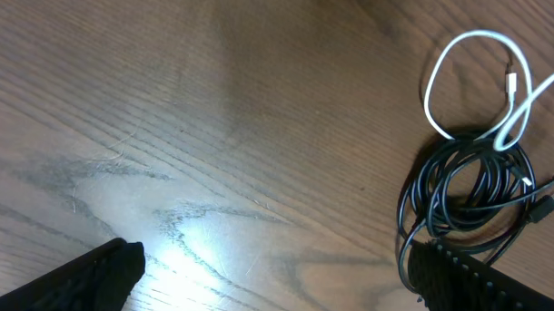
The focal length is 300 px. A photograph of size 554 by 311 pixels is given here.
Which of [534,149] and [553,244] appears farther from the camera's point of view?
[553,244]

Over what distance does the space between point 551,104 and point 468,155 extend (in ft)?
0.364

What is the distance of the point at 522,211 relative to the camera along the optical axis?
0.979 feet

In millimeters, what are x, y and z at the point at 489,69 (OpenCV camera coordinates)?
(194, -79, 264)

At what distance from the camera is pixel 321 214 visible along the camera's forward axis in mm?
265

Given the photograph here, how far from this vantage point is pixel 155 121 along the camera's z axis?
0.744 ft

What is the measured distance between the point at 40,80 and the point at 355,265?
0.985ft

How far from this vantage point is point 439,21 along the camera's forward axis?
248 mm

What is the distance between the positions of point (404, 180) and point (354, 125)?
0.074 metres

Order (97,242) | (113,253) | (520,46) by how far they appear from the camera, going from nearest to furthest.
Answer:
(113,253) < (97,242) < (520,46)

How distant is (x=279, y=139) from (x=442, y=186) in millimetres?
149

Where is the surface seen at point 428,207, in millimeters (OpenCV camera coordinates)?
(135, 46, 261)

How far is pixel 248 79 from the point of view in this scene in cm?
23.2

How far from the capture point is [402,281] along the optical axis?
0.292 metres

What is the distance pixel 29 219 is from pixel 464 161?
1.174ft

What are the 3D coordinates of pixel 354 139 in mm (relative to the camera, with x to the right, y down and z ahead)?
(68, -14, 256)

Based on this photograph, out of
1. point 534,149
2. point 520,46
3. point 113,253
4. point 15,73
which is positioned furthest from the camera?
point 534,149

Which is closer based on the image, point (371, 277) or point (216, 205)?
point (216, 205)

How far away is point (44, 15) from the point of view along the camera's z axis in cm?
20.1

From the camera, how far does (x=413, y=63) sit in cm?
25.2

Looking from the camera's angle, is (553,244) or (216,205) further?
(553,244)

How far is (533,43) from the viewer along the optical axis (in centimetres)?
26.7

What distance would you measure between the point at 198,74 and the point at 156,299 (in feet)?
0.640
